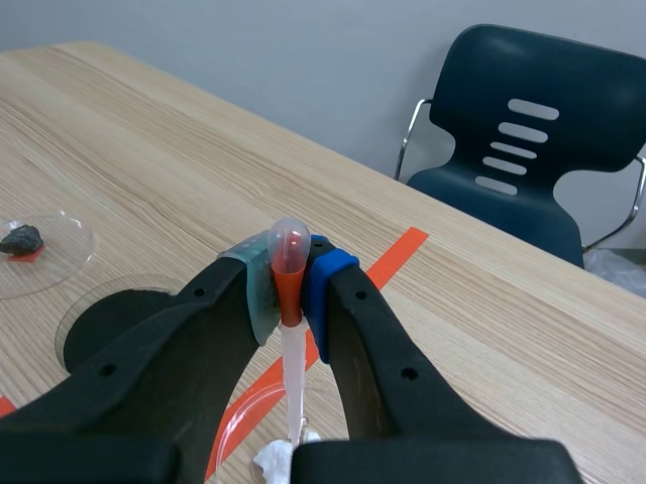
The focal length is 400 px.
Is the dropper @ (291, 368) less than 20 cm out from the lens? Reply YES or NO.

YES

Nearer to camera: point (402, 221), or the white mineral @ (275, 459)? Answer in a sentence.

Between point (402, 221) and the white mineral @ (275, 459), the one that comes first in depth is the white mineral @ (275, 459).

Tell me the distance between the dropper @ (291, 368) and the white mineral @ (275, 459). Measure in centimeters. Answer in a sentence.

The estimated distance from the white mineral @ (275, 459) to the dropper @ (291, 368) is 11.2 cm.

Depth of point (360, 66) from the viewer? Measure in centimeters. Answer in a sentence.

Point (360, 66) appears at a camera distance of 93.9 cm.

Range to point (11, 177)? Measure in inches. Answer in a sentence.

The distance between the lens and point (11, 177) is 14.7 in.

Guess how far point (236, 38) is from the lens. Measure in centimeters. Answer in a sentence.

From the lens, point (236, 38) is about 92.0 cm away.

